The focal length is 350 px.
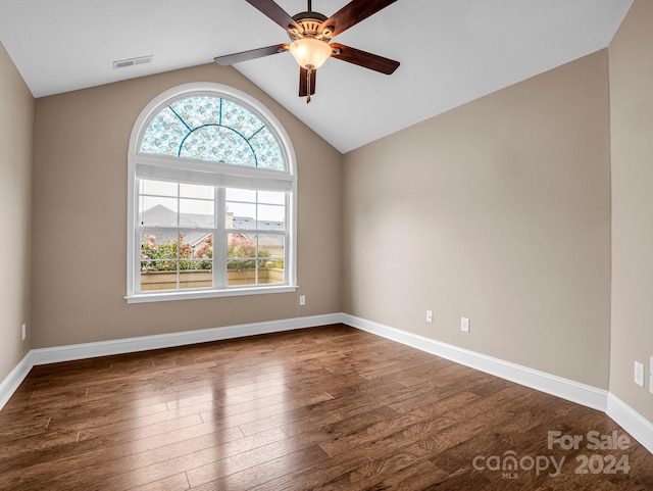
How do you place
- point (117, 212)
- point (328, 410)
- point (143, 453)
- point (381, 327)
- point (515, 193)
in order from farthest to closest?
1. point (381, 327)
2. point (117, 212)
3. point (515, 193)
4. point (328, 410)
5. point (143, 453)

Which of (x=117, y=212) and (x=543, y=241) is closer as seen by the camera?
(x=543, y=241)

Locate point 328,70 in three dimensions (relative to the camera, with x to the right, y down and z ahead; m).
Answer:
(0.02, -1.77, 3.54)

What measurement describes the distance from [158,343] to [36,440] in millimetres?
1767

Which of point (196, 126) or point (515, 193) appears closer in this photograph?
point (515, 193)

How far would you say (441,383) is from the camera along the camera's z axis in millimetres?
2801

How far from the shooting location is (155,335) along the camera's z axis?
146 inches

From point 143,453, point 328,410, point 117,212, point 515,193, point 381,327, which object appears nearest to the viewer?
point 143,453

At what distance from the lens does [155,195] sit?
380cm

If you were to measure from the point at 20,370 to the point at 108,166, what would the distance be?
6.33ft

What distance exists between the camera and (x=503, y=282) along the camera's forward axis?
9.66ft

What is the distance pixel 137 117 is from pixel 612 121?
408cm

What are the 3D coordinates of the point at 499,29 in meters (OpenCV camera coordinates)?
(1.23, -1.54, 2.48)

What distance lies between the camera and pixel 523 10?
230cm

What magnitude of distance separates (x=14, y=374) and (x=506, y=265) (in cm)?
399

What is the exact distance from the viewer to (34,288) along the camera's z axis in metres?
3.18

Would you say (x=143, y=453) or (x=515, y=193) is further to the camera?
(x=515, y=193)

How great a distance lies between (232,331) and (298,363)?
4.05 feet

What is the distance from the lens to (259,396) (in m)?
2.54

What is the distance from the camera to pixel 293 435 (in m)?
2.02

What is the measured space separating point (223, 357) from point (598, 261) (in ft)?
10.5

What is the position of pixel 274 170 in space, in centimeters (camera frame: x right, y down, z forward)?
(-66, -95, 444)

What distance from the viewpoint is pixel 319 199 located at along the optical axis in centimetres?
477
